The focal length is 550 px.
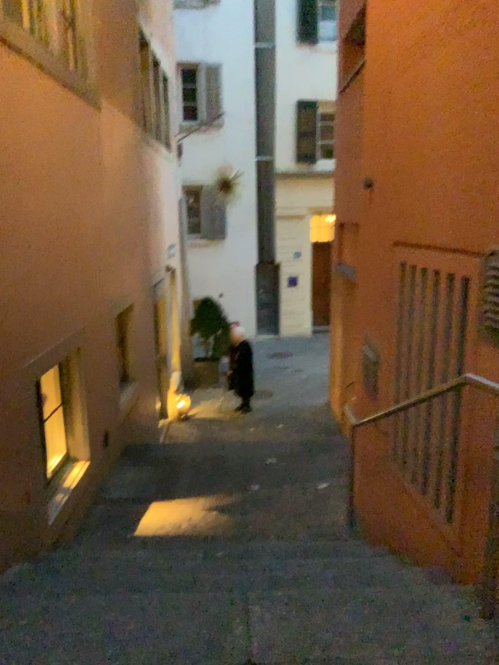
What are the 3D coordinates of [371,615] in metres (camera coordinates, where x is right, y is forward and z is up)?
(0.46, 2.08, -1.09)

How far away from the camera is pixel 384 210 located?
3.14 metres

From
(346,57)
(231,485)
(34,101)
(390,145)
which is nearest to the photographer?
(390,145)

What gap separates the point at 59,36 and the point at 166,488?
3618 millimetres

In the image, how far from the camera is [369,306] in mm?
3525

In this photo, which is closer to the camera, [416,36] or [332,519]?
[416,36]

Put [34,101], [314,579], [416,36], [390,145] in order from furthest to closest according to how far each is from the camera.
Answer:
[34,101]
[390,145]
[416,36]
[314,579]

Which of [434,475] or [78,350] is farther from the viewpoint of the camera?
[78,350]

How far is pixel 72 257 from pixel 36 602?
8.49 feet

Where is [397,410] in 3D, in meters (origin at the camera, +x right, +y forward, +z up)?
(0.82, 3.05, -0.47)

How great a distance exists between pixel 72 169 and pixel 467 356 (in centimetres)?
324

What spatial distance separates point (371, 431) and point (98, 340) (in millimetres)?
2647

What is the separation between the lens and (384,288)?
314cm

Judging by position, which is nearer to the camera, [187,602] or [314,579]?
[187,602]

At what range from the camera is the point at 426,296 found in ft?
8.63

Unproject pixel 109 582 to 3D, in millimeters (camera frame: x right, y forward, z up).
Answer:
(-610, 2426, -1125)

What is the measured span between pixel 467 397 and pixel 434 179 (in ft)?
3.22

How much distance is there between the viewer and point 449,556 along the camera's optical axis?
8.11ft

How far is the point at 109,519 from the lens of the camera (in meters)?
4.05

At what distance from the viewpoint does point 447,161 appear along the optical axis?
7.75 ft

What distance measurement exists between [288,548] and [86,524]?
1.61 metres

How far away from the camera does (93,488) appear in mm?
4586

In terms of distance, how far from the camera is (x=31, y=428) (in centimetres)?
326
